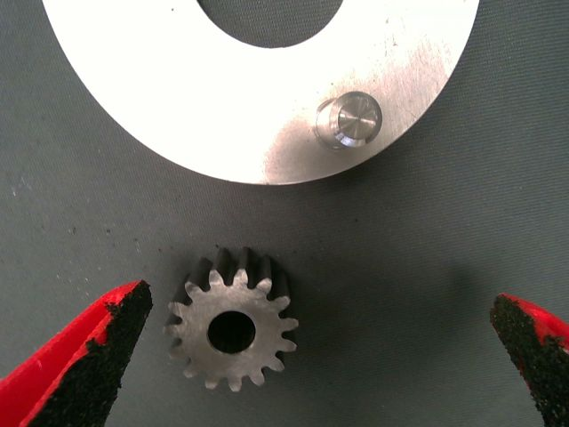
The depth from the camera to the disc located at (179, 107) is 11 cm.
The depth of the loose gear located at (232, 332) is 12 cm.
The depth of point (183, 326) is 10 cm.
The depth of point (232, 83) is 11 cm.
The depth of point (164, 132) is 11 cm.
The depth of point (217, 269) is 10 cm.
